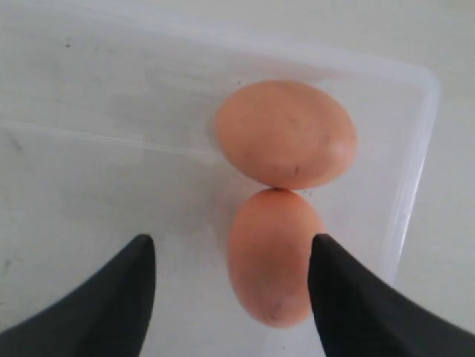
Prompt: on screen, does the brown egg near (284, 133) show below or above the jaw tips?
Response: above

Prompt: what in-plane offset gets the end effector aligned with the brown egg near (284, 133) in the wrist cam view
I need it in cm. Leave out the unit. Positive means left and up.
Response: [-1.9, 3.5]

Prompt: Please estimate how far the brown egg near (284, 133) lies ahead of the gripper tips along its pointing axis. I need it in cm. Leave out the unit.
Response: 2.9

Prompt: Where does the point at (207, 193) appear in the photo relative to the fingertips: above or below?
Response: above

